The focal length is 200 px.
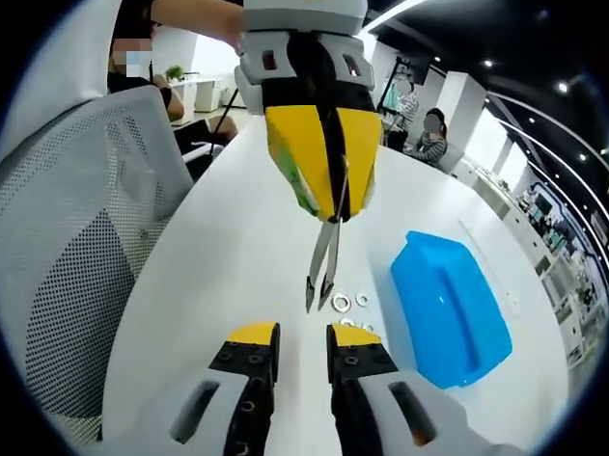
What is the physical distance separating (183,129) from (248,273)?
920mm

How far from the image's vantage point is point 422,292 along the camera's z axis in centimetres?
16.2

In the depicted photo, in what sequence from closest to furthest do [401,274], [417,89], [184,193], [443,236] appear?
[401,274] < [184,193] < [443,236] < [417,89]

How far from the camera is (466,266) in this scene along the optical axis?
207 millimetres

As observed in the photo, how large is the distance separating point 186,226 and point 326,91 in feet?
0.624

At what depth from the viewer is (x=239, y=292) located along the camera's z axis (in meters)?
0.159

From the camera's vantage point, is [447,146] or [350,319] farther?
[447,146]

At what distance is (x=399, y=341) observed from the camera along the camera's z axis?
0.154m

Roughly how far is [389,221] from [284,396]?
28.0 cm

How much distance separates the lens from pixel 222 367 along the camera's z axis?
60 millimetres

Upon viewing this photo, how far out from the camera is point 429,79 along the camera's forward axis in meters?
2.982

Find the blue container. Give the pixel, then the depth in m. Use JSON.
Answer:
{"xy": [449, 306], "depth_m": 0.196}

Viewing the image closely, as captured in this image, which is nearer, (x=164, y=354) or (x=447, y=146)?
(x=164, y=354)

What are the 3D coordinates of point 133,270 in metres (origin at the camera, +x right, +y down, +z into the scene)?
(-0.176, 0.043, 0.152)

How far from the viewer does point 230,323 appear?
136mm

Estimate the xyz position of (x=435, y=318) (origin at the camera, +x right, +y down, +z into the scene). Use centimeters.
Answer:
(11.3, 7.8, 13.7)

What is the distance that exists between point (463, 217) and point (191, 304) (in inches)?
24.68

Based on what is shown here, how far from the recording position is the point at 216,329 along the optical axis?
129 mm
